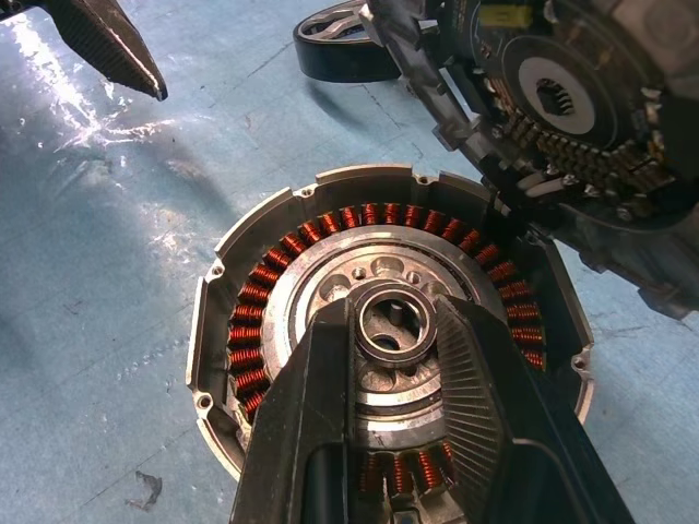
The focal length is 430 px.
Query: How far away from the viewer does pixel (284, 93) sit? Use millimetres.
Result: 199 millimetres
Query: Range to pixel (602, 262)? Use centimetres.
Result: 9.2 centimetres
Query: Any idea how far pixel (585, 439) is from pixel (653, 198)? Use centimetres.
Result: 4.1 centimetres
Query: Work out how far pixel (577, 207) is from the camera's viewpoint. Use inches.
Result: 3.5 inches
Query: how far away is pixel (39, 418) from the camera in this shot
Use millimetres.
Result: 126 millimetres
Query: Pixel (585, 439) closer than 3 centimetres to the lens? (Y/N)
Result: N
